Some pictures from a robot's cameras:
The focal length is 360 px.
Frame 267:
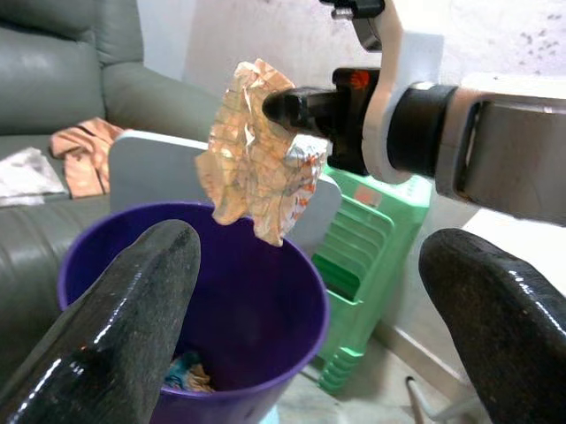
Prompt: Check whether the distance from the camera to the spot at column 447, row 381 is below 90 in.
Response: Yes

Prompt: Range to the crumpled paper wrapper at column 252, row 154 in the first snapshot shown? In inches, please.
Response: Roughly 11 in

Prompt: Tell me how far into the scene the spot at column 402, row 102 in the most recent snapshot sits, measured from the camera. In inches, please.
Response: Roughly 7 in

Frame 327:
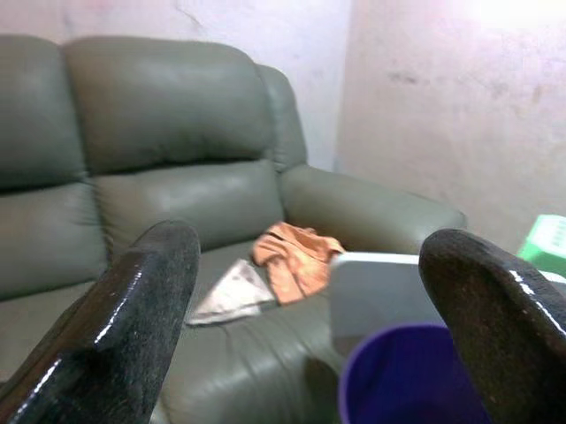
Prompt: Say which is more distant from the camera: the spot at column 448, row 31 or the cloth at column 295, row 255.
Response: The spot at column 448, row 31

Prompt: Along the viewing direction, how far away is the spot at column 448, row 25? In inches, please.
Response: Roughly 45 in

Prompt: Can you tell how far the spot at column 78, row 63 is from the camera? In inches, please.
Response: Roughly 34 in

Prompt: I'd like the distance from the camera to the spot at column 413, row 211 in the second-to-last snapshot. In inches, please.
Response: Roughly 30 in

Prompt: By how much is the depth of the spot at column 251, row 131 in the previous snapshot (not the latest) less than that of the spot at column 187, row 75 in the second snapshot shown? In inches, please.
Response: 26 in

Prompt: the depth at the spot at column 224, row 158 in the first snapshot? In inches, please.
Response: Roughly 11 in

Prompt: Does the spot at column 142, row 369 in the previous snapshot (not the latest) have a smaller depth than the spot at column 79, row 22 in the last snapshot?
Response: Yes

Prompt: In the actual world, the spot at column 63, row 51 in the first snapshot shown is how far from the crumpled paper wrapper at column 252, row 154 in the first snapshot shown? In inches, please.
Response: Roughly 35 in

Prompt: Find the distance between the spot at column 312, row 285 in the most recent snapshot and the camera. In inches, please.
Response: Roughly 34 in

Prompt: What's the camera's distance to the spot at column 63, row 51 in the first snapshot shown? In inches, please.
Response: Roughly 35 in

